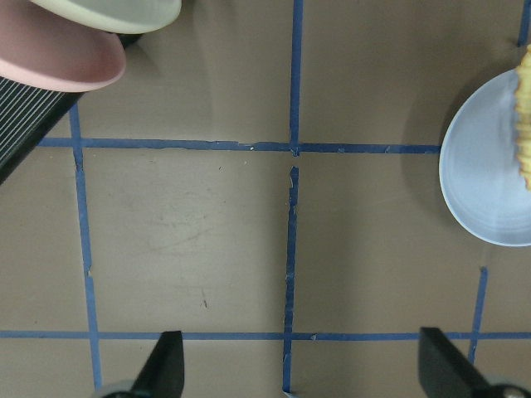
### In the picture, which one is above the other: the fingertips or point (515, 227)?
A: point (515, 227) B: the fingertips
A

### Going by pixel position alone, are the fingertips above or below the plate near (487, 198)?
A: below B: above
A

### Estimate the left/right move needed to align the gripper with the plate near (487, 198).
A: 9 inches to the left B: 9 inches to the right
B

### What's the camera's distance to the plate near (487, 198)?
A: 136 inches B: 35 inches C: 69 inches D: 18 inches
D

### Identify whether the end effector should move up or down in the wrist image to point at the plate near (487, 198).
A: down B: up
B

